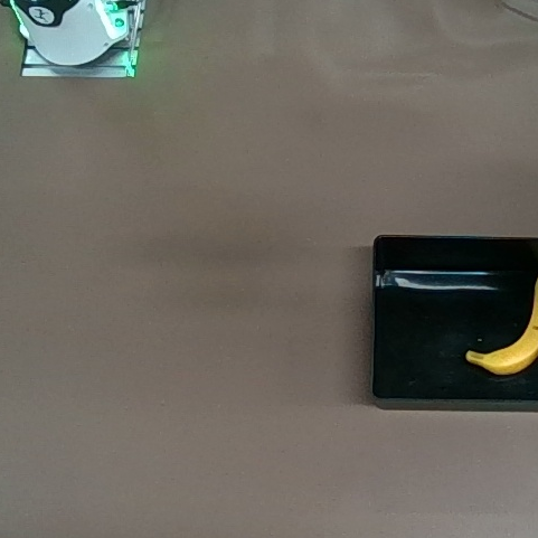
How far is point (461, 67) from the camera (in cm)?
126.0
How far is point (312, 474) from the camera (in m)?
1.04
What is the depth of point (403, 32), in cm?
127.6
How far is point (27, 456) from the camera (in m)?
1.05
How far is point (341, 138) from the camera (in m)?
1.22
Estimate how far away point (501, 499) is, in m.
1.03
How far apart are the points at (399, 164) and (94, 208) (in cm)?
50.2
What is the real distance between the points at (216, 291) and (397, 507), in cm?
42.9
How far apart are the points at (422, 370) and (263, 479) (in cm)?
27.9
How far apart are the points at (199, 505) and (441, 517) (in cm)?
34.1
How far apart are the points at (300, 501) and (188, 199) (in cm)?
51.9
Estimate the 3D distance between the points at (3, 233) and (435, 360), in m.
0.72
